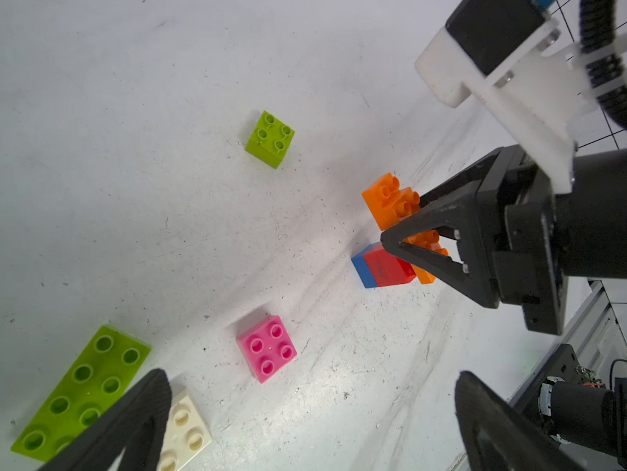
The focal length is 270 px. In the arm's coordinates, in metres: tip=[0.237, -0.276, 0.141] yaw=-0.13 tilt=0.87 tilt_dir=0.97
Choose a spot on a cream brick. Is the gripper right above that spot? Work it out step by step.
Cream brick: at (182, 430)
Going straight down, the gripper lands at: (237, 348)
Error right in the picture ≈ -0.030 m
Error up in the picture ≈ -0.040 m
Picture right, in the arm's axes = (cos(yaw), sin(yaw)) = (cos(-0.13), sin(-0.13)) = (0.992, -0.130)
Picture up, in the arm's axes = (-sin(yaw), cos(yaw)) = (0.130, 0.992)
Move = error right × picture right + error up × picture up = -0.030 × (0.992, -0.130) + (-0.040) × (0.130, 0.992) = (-0.035, -0.036) m
Goal = tip + move = (0.237, -0.276) + (-0.035, -0.036) = (0.202, -0.312) m
Length of the move = √((-0.035)² + (-0.036)²) = 0.050 m
Lined up (within 0.02 m)? 0.050 ≥ 0.02, so no
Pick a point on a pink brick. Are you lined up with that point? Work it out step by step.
Pink brick: at (266, 348)
Going straight down, the gripper lands at: (237, 348)
Error right in the picture ≈ 0.018 m
Error up in the picture ≈ -0.001 m
Picture right, in the arm's axes = (cos(yaw), sin(yaw)) = (cos(-0.13), sin(-0.13)) = (0.992, -0.130)
Picture up, in the arm's axes = (-sin(yaw), cos(yaw)) = (0.130, 0.992)
Move = error right × picture right + error up × picture up = 0.018 × (0.992, -0.130) + (-0.001) × (0.130, 0.992) = (0.018, -0.003) m
Goal = tip + move = (0.237, -0.276) + (0.018, -0.003) = (0.255, -0.279) m
Length of the move = √(0.018² + (-0.003)²) = 0.018 m
Lined up (within 0.02 m)? 0.018 < 0.02, so yes
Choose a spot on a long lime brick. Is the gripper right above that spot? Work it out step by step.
Long lime brick: at (81, 391)
Going straight down, the gripper lands at: (237, 348)
Error right in the picture ≈ -0.084 m
Error up in the picture ≈ -0.017 m
Picture right, in the arm's axes = (cos(yaw), sin(yaw)) = (cos(-0.13), sin(-0.13)) = (0.992, -0.130)
Picture up, in the arm's axes = (-sin(yaw), cos(yaw)) = (0.130, 0.992)
Move = error right × picture right + error up × picture up = -0.084 × (0.992, -0.130) + (-0.017) × (0.130, 0.992) = (-0.086, -0.006) m
Goal = tip + move = (0.237, -0.276) + (-0.086, -0.006) = (0.151, -0.282) m
Length of the move = √((-0.086)² + (-0.006)²) = 0.086 m
Lined up (within 0.02 m)? 0.086 ≥ 0.02, so no
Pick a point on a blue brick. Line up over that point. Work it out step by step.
Blue brick: at (360, 268)
Going straight down, the gripper lands at: (237, 348)
Error right in the picture ≈ 0.110 m
Error up in the picture ≈ 0.061 m
Picture right, in the arm's axes = (cos(yaw), sin(yaw)) = (cos(-0.13), sin(-0.13)) = (0.992, -0.130)
Picture up, in the arm's axes = (-sin(yaw), cos(yaw)) = (0.130, 0.992)
Move = error right × picture right + error up × picture up = 0.110 × (0.992, -0.130) + 0.061 × (0.130, 0.992) = (0.117, 0.046) m
Goal = tip + move = (0.237, -0.276) + (0.117, 0.046) = (0.354, -0.230) m
Length of the move = √(0.117² + 0.046²) = 0.126 m
Lined up to begin with (within 0.02 m)? 0.126 ≥ 0.02, so no
